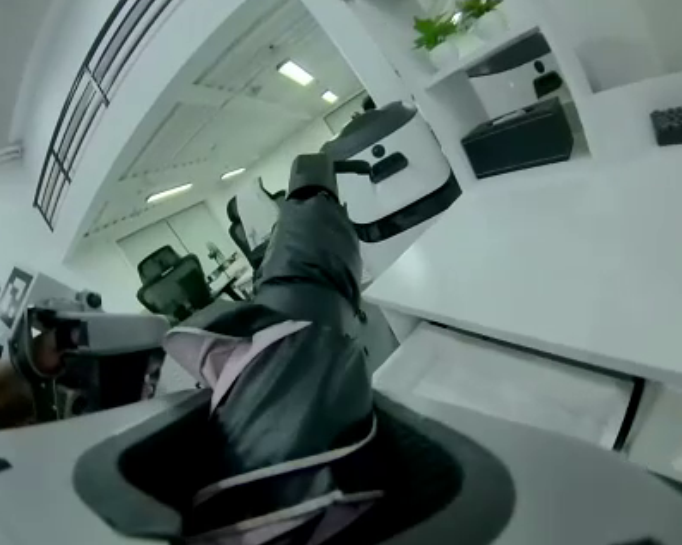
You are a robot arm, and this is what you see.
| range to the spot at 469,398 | 32 cm. |
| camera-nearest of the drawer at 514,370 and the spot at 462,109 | The drawer at 514,370. |
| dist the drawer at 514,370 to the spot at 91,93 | 392 cm. |
